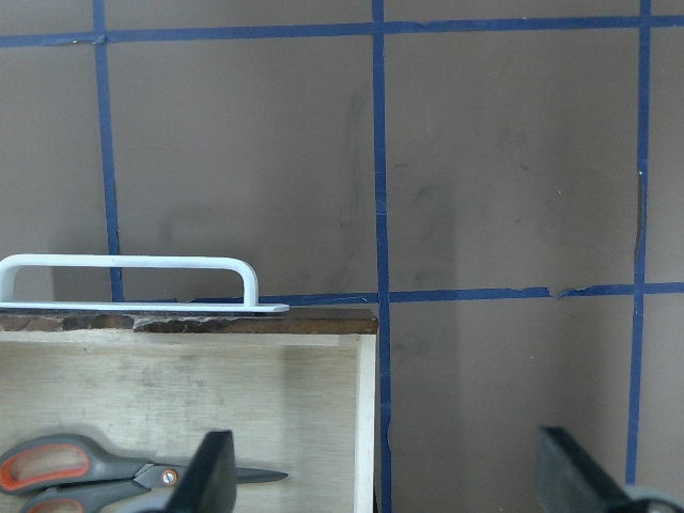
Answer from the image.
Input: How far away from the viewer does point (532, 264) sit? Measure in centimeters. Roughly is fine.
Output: The depth is 46 centimeters.
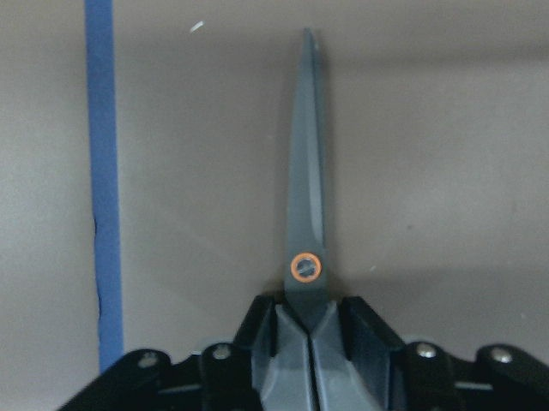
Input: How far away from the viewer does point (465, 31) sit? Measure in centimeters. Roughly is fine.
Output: The depth is 14 centimeters.
